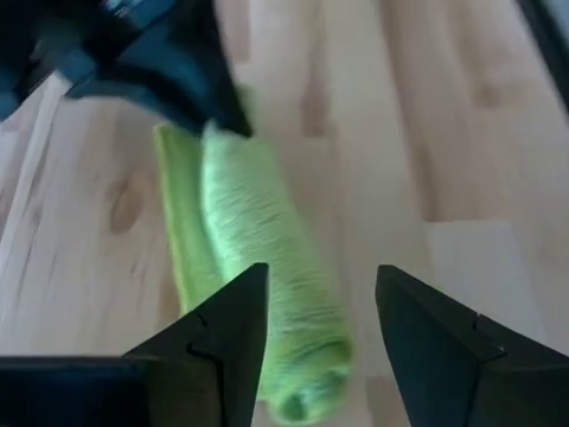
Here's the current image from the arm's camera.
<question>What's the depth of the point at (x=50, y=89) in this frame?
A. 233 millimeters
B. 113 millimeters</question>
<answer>A.</answer>
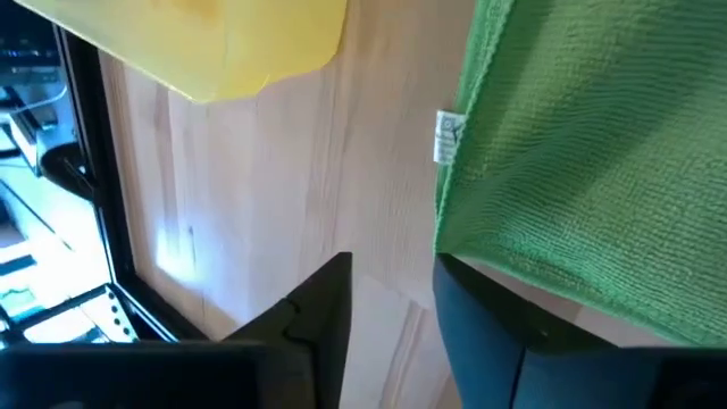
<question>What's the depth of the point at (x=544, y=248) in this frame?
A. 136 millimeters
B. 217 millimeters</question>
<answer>A.</answer>
